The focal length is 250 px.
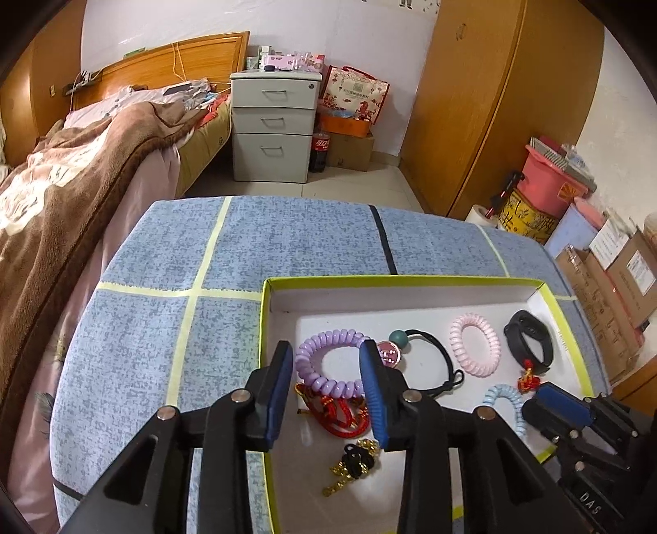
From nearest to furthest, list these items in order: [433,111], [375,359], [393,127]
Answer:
[375,359]
[433,111]
[393,127]

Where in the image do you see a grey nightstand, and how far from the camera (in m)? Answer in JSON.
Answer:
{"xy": [273, 132], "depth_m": 0.997}

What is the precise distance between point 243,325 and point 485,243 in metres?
0.285

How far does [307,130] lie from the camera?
3.325ft

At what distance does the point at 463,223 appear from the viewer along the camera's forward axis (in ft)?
0.934

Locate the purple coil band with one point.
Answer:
[329,337]

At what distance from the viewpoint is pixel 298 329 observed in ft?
0.533

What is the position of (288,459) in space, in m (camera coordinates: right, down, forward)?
(-0.019, 0.094, 0.110)

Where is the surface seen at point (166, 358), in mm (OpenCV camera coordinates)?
(-101, 48, 133)

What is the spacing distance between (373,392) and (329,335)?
0.241 ft

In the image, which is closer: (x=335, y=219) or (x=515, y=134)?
(x=335, y=219)

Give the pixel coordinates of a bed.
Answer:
(62, 185)

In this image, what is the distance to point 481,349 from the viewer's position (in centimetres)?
16.9

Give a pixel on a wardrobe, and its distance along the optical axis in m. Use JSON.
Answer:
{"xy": [493, 103], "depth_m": 0.578}

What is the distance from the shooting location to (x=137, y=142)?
1.310 ft

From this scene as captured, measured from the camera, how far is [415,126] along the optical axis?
48.93 inches

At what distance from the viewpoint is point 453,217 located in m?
0.993

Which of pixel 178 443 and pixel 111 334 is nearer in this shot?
pixel 178 443

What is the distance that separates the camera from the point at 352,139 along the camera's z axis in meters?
1.259

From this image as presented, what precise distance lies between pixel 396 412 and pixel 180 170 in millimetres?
825

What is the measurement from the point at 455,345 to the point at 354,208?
169 mm
